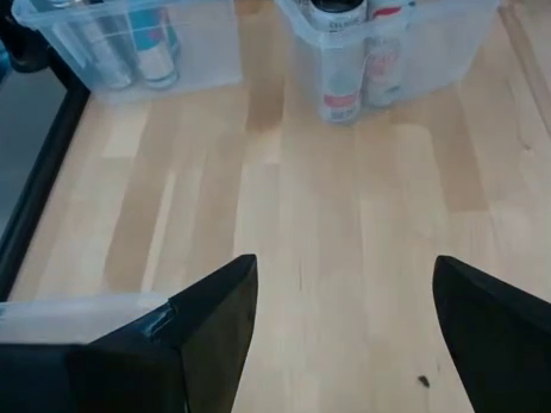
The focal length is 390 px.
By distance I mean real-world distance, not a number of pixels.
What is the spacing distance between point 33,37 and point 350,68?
2.019 meters

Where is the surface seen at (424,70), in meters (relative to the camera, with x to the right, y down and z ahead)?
(0.187, -0.171, 0.473)

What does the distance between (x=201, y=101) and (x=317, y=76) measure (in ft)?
0.601

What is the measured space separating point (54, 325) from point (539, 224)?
52.4 centimetres

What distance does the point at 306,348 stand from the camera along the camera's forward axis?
365 mm

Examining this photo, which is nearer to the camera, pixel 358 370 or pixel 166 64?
pixel 358 370

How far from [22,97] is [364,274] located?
203.4cm

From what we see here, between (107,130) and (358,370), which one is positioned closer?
(358,370)

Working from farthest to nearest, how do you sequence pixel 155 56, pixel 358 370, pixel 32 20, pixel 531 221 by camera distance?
pixel 155 56, pixel 32 20, pixel 531 221, pixel 358 370

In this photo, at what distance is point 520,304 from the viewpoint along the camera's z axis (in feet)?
0.235

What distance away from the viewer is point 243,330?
9.3 cm

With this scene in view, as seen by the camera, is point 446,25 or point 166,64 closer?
point 446,25

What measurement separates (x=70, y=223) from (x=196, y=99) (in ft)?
0.768

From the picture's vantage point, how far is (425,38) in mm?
428

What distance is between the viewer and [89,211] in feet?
1.576

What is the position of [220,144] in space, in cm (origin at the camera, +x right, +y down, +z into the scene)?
(-7.1, -8.1, 51.0)

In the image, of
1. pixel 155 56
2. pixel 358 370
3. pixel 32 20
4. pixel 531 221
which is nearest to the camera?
pixel 358 370

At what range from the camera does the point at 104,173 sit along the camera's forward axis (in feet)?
1.667

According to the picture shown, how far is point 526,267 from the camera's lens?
376 millimetres

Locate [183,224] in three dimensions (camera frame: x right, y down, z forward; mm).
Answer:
(-105, 21, 454)

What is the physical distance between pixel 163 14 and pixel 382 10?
25.7cm

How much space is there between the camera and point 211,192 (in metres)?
0.472

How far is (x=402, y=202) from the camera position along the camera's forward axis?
1.419 ft
